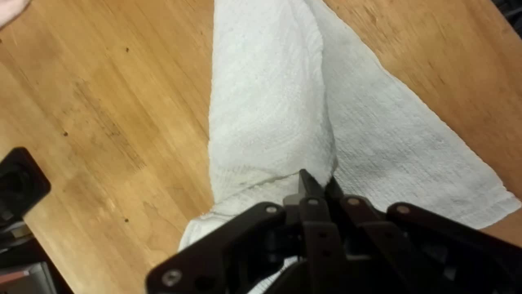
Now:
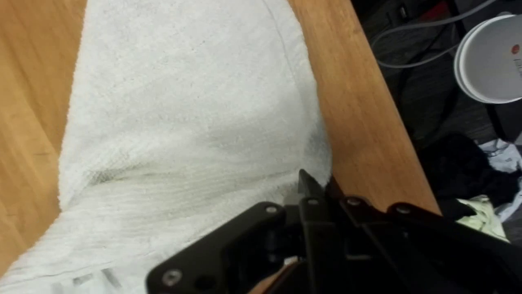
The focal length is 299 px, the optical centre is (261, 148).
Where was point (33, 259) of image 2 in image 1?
hidden
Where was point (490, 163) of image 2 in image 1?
out of view
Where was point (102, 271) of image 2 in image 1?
hidden
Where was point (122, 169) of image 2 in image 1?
hidden
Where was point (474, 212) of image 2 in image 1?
out of view
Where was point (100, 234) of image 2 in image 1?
hidden
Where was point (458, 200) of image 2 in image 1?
out of view
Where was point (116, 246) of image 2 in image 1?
hidden
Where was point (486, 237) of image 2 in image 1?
on the gripper
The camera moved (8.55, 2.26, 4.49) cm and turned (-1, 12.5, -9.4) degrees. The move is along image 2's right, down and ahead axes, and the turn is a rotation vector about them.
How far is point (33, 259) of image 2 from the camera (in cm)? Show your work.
In image 1: hidden, so can't triangulate
Depth ~ 19.3 cm
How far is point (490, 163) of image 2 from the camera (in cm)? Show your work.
In image 1: out of view, so can't triangulate
Depth ~ 104.9 cm
